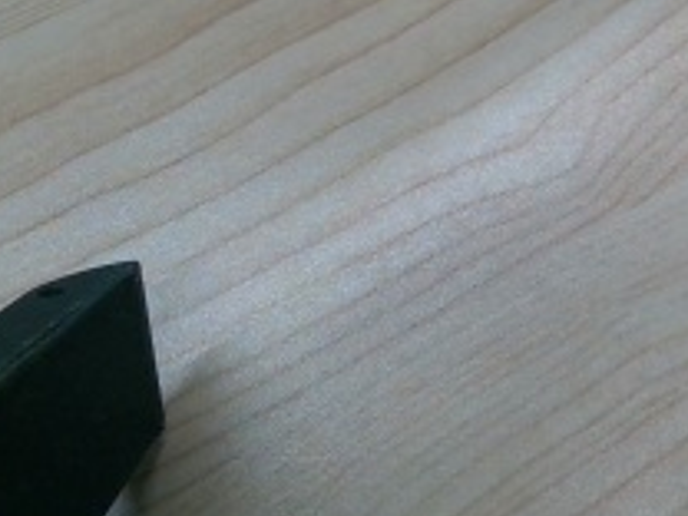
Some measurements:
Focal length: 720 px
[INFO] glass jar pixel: Not visible
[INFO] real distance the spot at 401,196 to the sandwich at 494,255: No sandwich in this image
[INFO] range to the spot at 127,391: 97 millimetres
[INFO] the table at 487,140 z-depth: 163 millimetres
